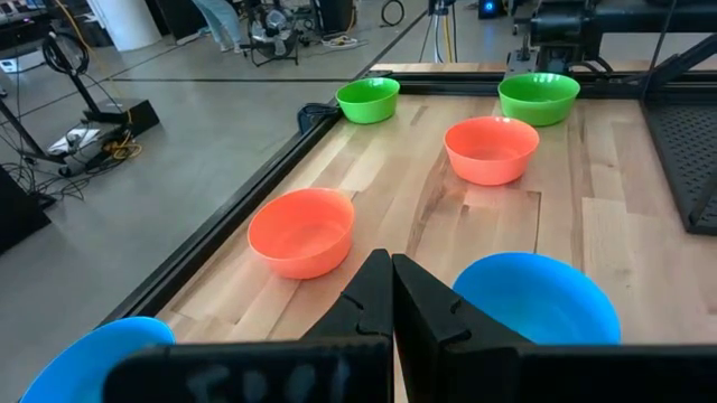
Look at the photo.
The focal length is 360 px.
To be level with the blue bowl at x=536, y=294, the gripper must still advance 178 millimetres.
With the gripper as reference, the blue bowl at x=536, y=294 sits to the right.
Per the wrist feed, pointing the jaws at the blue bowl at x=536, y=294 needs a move down.
